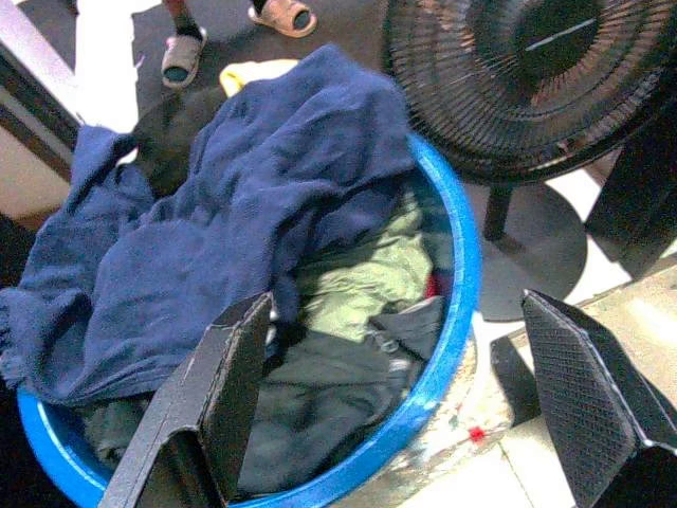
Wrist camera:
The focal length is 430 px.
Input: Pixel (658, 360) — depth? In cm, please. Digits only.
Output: 76
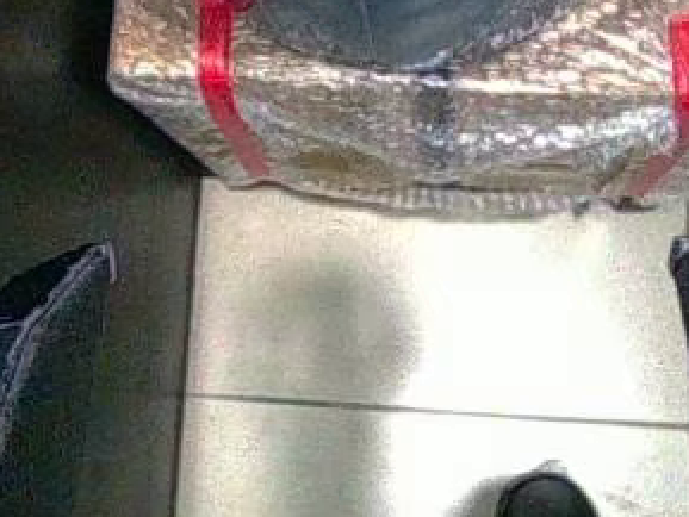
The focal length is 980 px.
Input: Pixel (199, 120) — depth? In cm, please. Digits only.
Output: 52
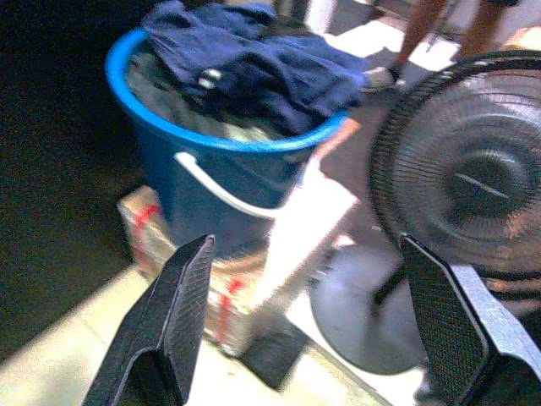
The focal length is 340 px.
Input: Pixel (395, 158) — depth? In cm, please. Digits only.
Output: 55
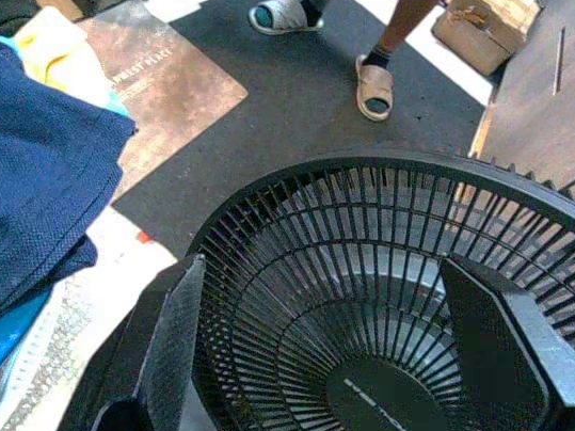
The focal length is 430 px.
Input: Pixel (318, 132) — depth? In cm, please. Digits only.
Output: 110
